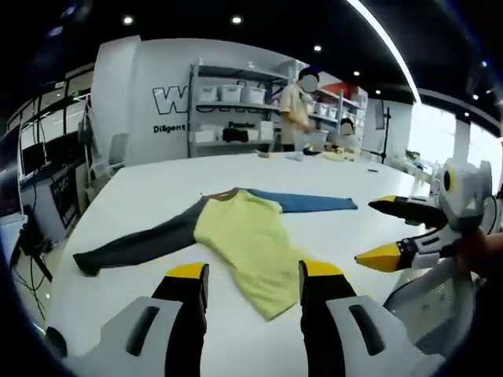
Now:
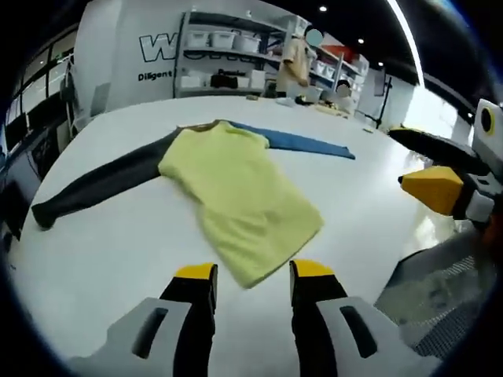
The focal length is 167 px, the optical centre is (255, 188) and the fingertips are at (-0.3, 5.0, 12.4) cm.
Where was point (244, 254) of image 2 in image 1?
[266, 300]
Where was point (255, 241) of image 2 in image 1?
[273, 291]
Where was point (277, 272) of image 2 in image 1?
[290, 310]
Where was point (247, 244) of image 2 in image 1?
[268, 293]
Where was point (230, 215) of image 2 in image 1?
[256, 275]
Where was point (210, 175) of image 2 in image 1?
[238, 244]
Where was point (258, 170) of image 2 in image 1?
[274, 236]
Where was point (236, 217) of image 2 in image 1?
[260, 277]
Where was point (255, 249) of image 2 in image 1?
[273, 296]
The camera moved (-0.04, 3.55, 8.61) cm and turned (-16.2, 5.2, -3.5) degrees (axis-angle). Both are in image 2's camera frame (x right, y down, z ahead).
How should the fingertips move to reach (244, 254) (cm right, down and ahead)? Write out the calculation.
In image 1: (266, 300)
Lens distortion: too large to triangulate
Depth ≈ 16.9 cm
Right of the camera ≈ -1.1 cm
Down from the camera ≈ 7.1 cm
Offset = (right, down, depth) - fingertips = (-1.1, 7.1, 16.9) - (-0.3, 5.0, 12.4) = (-0.8, 2.1, 4.5) cm
If I closed now, would that point be between the fingertips? no
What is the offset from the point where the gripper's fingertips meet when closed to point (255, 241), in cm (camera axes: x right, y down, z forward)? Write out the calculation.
In image 1: (273, 291)
Lens distortion: too large to triangulate
Depth ≈ 18.4 cm
Right of the camera ≈ 0.0 cm
Down from the camera ≈ 6.0 cm
Offset = (right, down, depth) - fingertips = (0.0, 6.0, 18.4) - (-0.3, 5.0, 12.4) = (0.3, 1.0, 6.0) cm
If I closed now, would that point be between the fingertips? no
